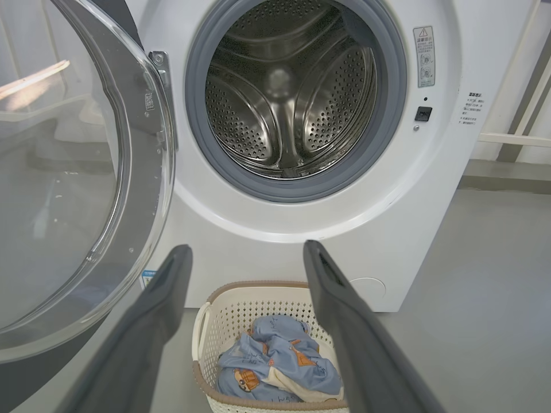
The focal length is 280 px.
I want the one farther from the camera, the spot at <191, 328> or the spot at <357, 324>.
Answer: spot at <191, 328>
700 mm — is the spot at <136, 213> closer than that to the camera?
Answer: yes
Now find how far the spot at <357, 324> is from the spot at <531, 42>. Use millimetres. Just the number.
Answer: 1524
In three-dimensional space, how far apart are the spot at <136, 213> and the spot at <193, 69>? Use millimetres. Just the number.
Answer: 204
I want to know how far the spot at <510, 156> is from the camera. Use millimetres. Just the number.
Answer: 1350
camera to the spot at <193, 69> distance pls
Use millimetres. Just the number.
Answer: 367
what is distance of the spot at <531, 42> to the camera
Use millimetres. Just the number.
Answer: 1076
